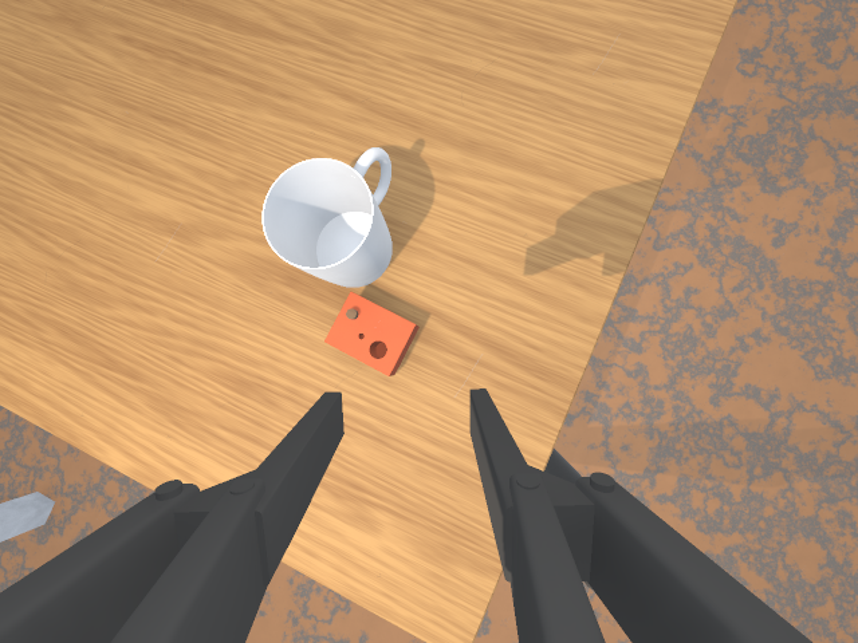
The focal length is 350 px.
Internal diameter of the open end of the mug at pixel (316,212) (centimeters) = 8.4
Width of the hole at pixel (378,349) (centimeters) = 1.6
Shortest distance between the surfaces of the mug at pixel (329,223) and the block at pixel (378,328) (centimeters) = 0.7
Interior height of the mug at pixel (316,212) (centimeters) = 8.8
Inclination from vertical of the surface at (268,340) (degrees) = 90
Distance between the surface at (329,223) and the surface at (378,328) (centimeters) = 12.7
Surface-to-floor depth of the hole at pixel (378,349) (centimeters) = 2.4
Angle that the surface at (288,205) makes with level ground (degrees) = 89
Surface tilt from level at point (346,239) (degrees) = 0
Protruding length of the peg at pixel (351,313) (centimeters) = 0.6
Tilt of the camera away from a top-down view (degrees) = 8
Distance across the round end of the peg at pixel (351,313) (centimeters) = 1.0
